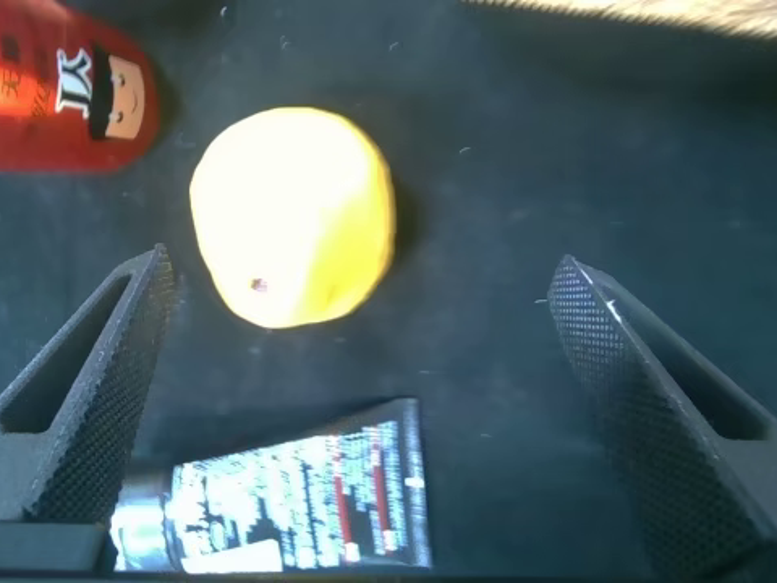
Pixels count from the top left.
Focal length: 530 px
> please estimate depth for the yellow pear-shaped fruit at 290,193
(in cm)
14.2
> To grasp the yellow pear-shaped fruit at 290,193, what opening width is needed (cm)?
6.0
